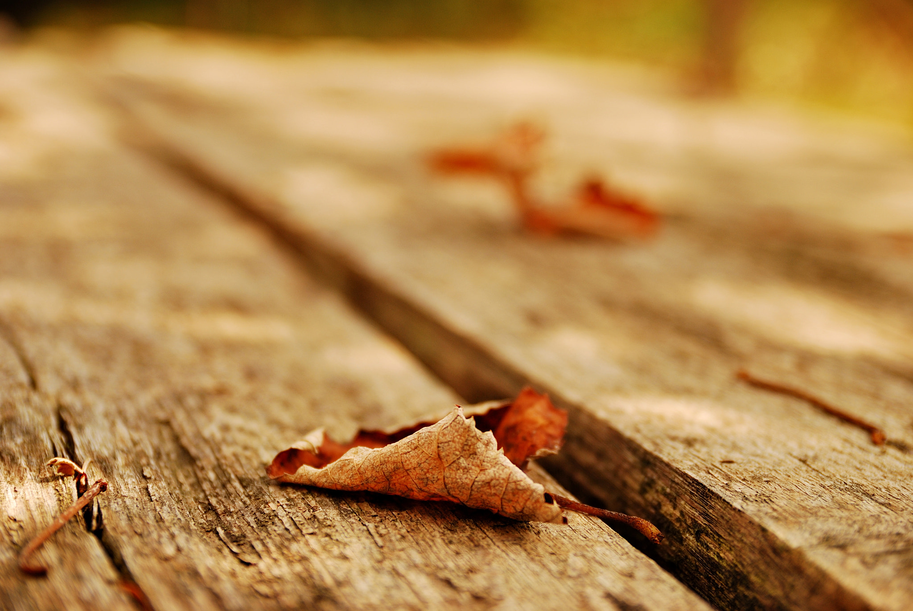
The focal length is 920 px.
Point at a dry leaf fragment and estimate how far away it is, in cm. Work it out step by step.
Location: (450, 461)
Edges: (277, 456), (658, 530)
Apparent span = sqrt((658 - 277)^2 + (530 - 456)^2) = 388 px
True span ≈ 7.0 cm
Depth = focal length * true span / apparent span = 920 * 7.0 / 388 = 16.6 cm
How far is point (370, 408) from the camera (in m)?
0.203
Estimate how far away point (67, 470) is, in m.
0.166
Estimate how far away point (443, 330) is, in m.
0.229
